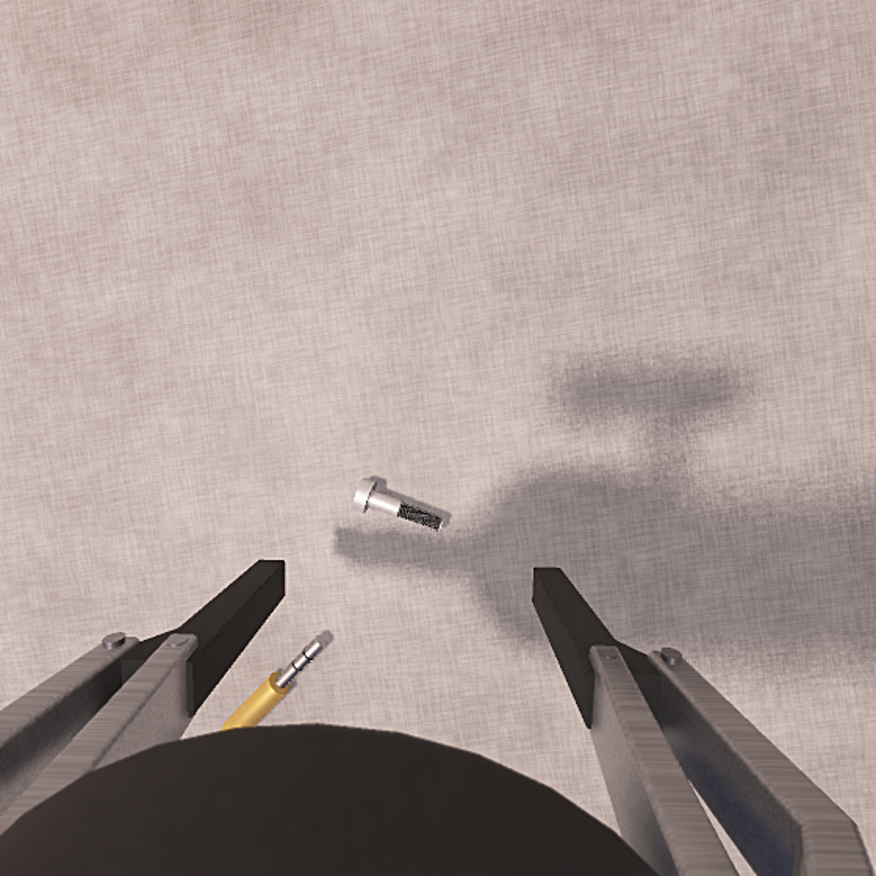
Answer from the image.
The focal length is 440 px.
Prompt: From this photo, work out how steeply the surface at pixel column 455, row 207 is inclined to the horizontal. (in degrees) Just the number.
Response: 0

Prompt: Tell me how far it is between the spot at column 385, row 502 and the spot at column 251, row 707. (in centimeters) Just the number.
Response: 11

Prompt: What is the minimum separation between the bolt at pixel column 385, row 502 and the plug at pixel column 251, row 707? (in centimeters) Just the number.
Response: 6

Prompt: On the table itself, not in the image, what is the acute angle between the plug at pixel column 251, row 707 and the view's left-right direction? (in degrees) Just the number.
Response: 46

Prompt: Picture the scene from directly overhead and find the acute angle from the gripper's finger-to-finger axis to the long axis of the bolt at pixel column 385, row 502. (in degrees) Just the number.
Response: 19

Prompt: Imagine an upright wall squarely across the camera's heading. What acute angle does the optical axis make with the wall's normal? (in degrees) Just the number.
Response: 85

